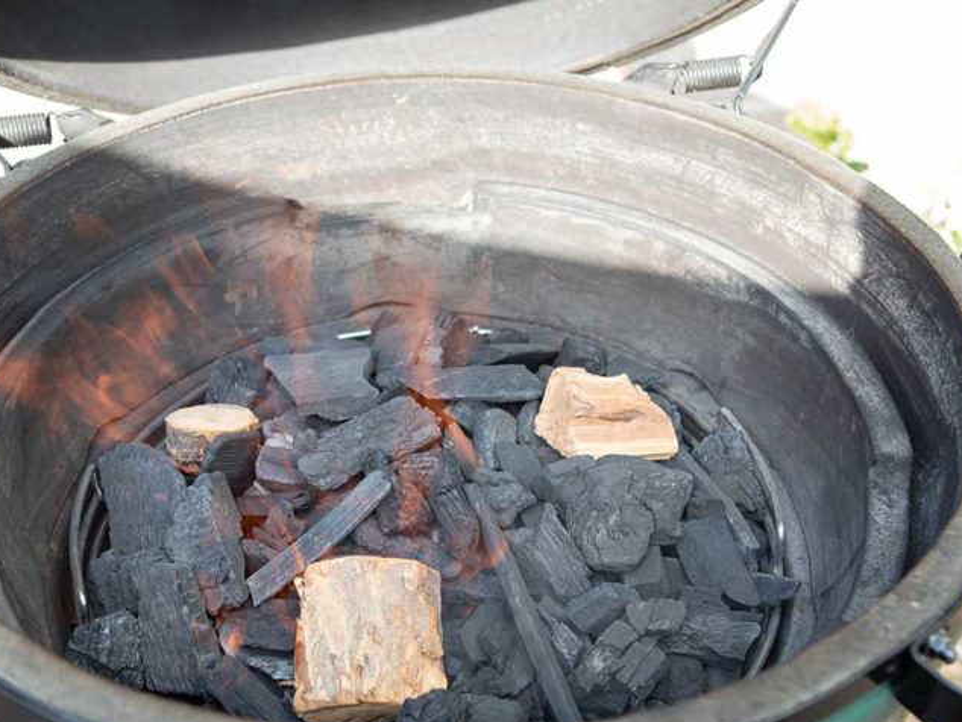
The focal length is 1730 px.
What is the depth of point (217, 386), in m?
1.106
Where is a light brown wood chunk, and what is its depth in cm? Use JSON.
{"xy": [366, 639], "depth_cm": 92.1}
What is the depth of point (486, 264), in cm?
114.0
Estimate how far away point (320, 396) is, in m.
1.077
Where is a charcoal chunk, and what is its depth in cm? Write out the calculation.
Pixel: (369, 442)
Edge pixels: (301, 472), (431, 413)
Span in pixels = √((431 − 301)² + (472 − 413)²) = 143 px
Physical span ≈ 8.7 cm
Depth = focal length × physical span / span in pixels = 1730 × 8.7 / 143 = 105.3 cm
